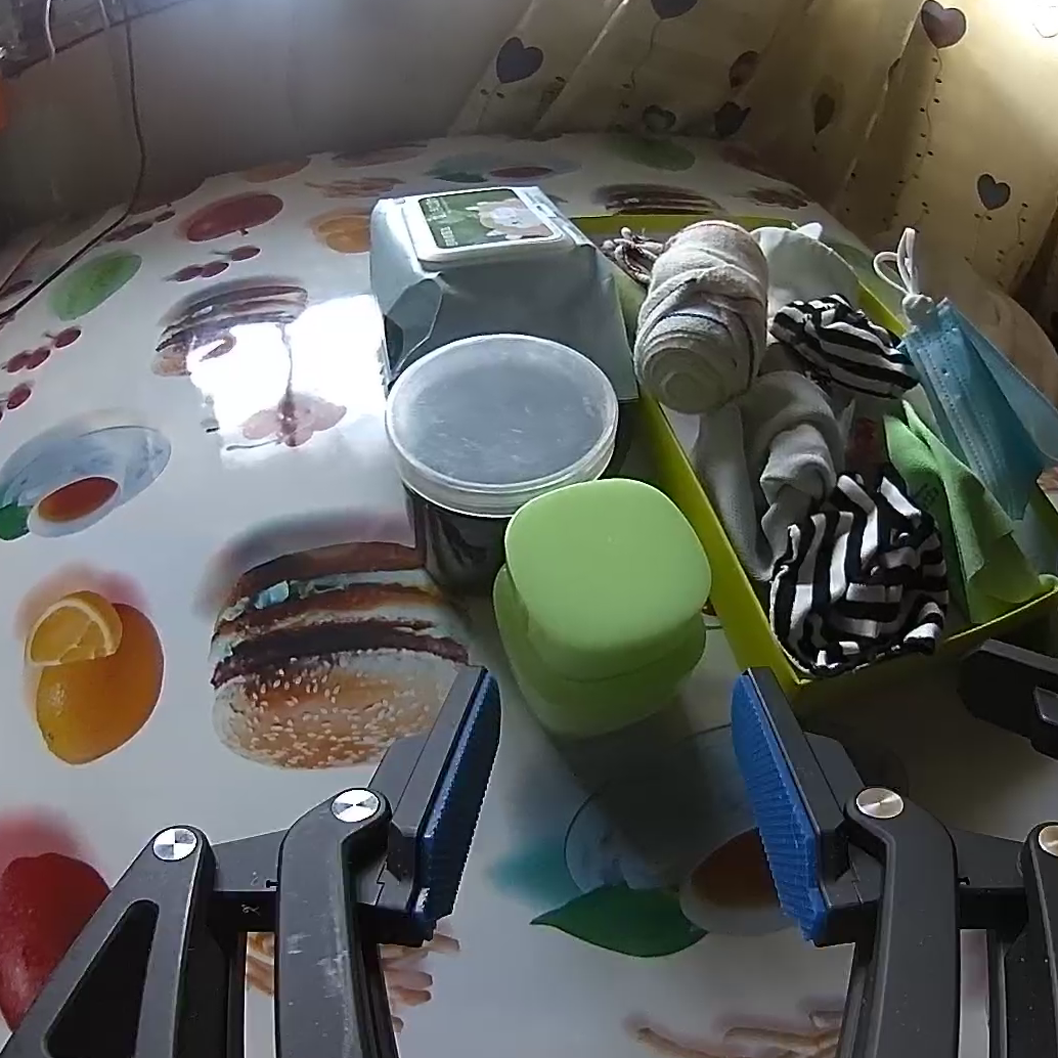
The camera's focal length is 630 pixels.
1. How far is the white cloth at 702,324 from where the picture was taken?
about 0.200 meters
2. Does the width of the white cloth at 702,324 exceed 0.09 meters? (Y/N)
N
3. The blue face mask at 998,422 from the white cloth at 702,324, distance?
about 0.118 meters
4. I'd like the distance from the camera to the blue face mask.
about 0.201 meters
